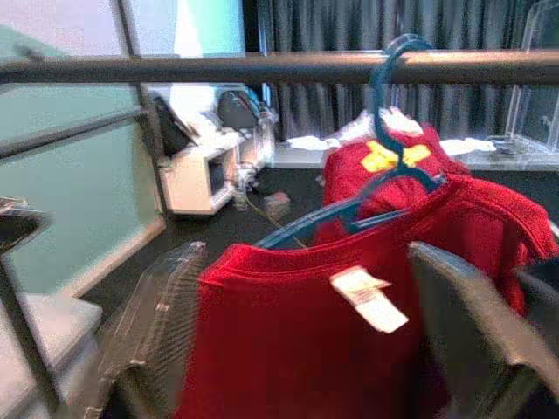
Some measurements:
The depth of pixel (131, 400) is 0.066 meters.
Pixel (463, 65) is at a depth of 0.208 meters.
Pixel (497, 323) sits 0.071 meters from the camera.
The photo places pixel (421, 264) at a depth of 0.101 meters.
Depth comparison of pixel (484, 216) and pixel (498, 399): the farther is pixel (484, 216).
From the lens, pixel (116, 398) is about 0.065 meters away.
